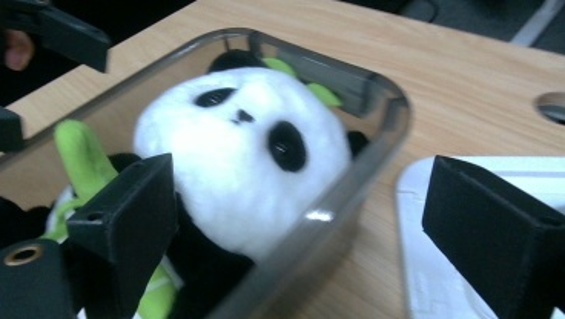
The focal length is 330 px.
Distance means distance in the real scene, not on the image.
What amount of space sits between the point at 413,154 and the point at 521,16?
165.5 centimetres

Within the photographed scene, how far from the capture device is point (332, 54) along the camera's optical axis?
0.425 m

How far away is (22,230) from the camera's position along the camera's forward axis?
6.54 inches

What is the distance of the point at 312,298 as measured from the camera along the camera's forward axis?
23.5cm

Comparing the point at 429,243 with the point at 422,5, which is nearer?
the point at 429,243

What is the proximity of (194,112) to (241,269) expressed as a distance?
8.6cm

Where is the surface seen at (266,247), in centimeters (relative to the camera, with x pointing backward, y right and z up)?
(-16.6, -0.8, -4.4)

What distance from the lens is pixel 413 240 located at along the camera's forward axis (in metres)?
0.246

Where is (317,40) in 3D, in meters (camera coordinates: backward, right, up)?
(-0.451, 0.046, 0.160)

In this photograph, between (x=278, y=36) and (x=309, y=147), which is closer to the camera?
(x=309, y=147)

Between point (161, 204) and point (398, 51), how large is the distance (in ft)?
1.299

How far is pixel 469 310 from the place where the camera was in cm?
21.7

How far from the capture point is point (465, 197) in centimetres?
8.3

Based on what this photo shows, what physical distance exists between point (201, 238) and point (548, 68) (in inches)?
15.58

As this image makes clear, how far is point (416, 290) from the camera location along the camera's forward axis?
22.2 cm

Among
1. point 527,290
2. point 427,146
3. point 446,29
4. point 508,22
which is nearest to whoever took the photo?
point 527,290

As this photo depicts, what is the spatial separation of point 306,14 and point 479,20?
1.404 m

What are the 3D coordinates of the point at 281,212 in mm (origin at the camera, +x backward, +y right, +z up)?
(-168, -1, -26)

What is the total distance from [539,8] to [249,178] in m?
1.872

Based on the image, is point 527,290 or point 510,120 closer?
point 527,290

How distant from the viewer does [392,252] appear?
25.0 cm

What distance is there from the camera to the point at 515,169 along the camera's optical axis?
273 mm

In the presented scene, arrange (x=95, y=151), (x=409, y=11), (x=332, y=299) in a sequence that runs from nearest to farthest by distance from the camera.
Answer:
(x=95, y=151) < (x=332, y=299) < (x=409, y=11)
